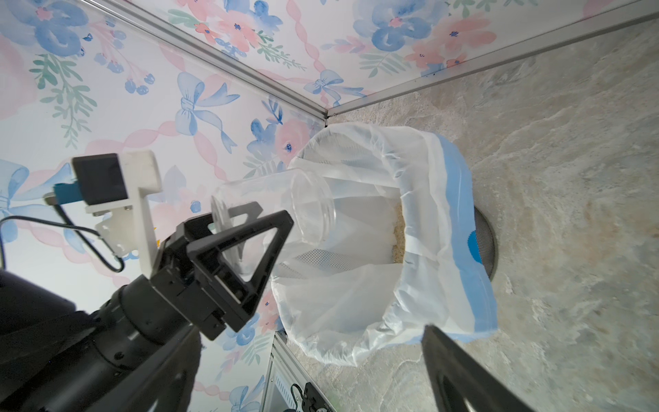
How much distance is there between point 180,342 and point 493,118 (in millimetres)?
488

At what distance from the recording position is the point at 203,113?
2.014 feet

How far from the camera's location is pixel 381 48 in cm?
46.8

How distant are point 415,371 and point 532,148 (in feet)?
1.275

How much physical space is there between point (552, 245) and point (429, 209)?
25.1cm

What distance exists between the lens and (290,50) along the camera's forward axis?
0.541 metres

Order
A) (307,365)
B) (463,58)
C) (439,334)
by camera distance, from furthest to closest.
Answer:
(307,365)
(463,58)
(439,334)

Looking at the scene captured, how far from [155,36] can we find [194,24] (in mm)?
99

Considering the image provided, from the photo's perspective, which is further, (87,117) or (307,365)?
(307,365)

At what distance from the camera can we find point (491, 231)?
0.355 meters

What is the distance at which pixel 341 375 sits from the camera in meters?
0.546

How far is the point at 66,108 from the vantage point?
1.524ft

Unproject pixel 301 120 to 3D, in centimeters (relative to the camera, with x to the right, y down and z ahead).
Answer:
(-4.7, -27.4, 79.0)

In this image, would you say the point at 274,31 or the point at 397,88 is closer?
the point at 274,31

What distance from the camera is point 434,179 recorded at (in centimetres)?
20.1

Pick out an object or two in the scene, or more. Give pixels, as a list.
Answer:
- clear glass jar (273, 207)

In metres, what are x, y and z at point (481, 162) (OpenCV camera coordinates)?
(0.277, -0.067, 0.382)

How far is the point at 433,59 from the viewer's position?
458 mm
